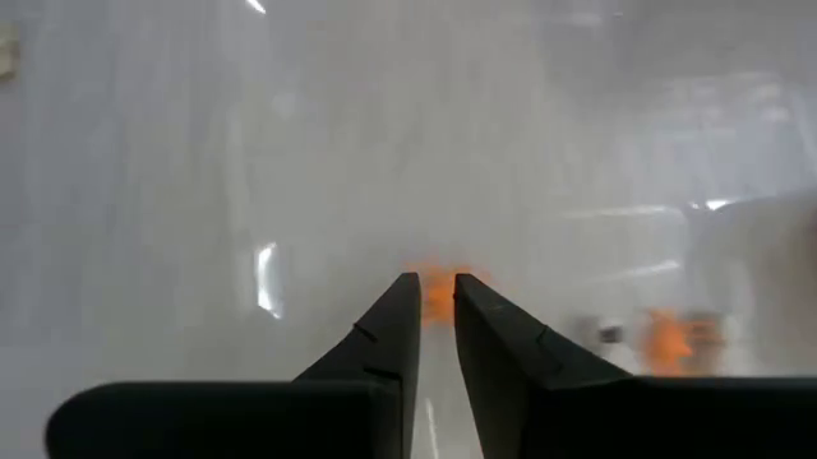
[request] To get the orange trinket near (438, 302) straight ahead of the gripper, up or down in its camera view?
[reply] Down
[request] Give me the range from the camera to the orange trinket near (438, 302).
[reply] Roughly 15.6 centimetres
